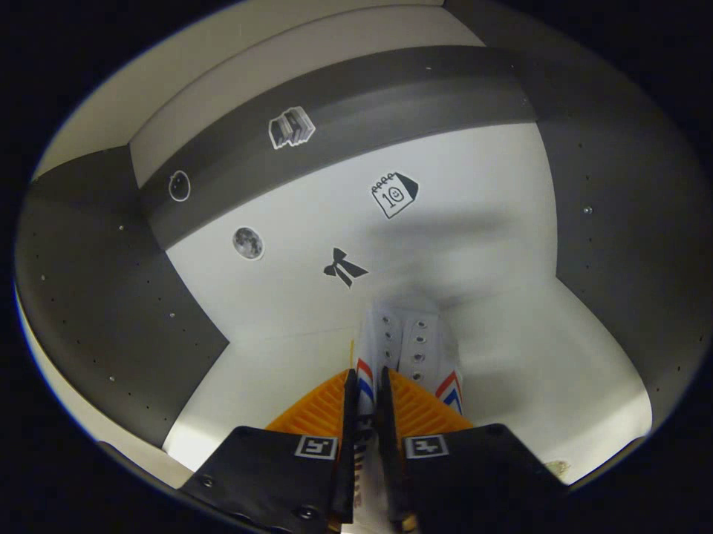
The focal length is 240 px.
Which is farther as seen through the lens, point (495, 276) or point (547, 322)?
point (495, 276)

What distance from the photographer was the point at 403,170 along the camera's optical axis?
0.623 ft

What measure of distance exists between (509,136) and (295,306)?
1.030 ft

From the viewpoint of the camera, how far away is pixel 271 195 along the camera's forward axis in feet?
0.710

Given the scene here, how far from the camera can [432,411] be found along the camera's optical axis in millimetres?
88

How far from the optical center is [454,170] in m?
0.182

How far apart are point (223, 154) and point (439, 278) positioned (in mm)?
276

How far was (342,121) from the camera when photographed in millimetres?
174

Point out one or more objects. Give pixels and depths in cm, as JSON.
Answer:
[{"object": "calendar sticker", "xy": [394, 195], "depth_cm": 20.2}, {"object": "shelf", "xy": [522, 355], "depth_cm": 15.5}]

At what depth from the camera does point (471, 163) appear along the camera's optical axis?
176mm

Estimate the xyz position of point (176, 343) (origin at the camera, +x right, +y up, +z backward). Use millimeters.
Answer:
(-256, -118, -246)

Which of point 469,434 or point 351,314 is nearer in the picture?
point 469,434

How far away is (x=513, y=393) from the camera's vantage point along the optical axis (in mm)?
127

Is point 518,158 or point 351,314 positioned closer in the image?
point 518,158

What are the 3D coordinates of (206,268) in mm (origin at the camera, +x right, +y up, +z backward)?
(-200, 0, -272)

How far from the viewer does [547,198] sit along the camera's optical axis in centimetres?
17.2

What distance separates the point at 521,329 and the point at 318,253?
0.725ft

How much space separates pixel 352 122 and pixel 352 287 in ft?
0.613
